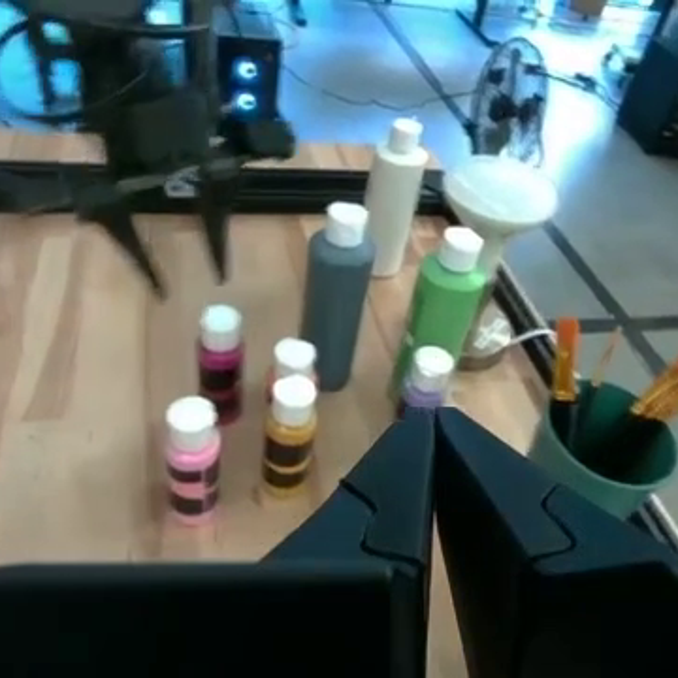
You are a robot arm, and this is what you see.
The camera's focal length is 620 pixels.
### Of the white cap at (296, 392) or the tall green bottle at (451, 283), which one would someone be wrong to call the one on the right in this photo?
the white cap

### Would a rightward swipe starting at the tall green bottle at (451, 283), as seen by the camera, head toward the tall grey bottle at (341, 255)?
no

